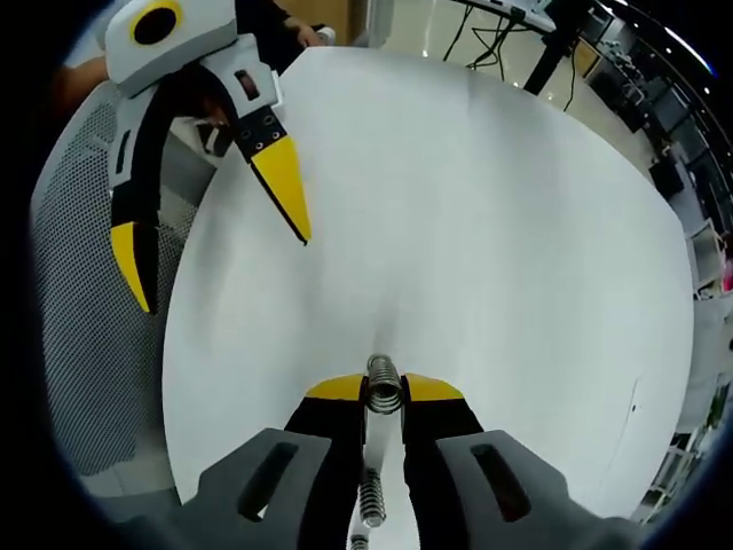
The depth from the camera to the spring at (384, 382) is 10 cm.
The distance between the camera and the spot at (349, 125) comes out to 21 cm.
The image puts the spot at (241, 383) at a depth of 15 cm.
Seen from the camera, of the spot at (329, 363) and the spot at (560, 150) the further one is the spot at (560, 150).
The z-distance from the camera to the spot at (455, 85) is 24 cm.
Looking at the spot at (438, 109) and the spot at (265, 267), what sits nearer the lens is the spot at (265, 267).
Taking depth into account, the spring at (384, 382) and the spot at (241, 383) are 12 cm apart.
